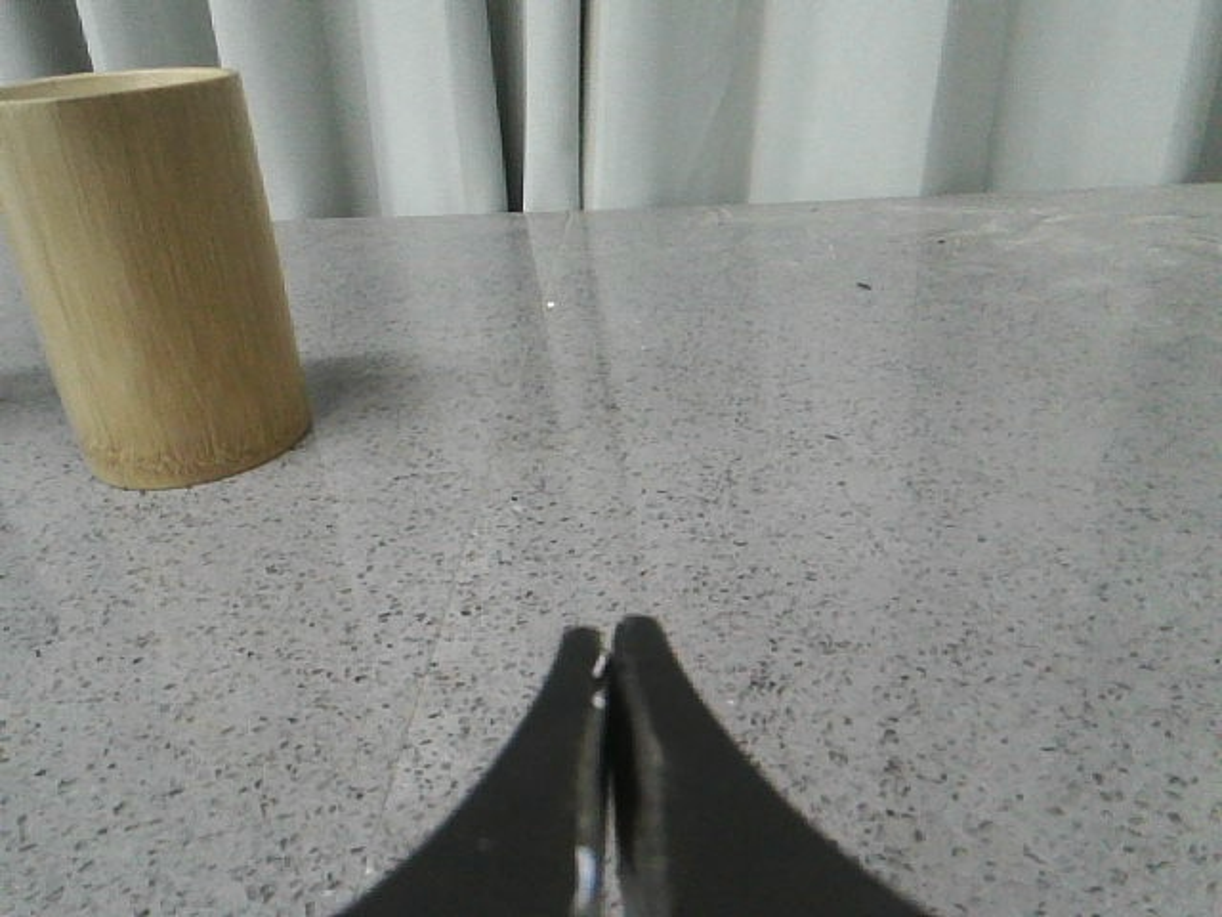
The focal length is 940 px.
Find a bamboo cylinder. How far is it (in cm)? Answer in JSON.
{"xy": [134, 201], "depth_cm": 28.2}
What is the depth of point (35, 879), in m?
0.187
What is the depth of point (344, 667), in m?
0.239
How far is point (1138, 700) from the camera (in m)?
0.216
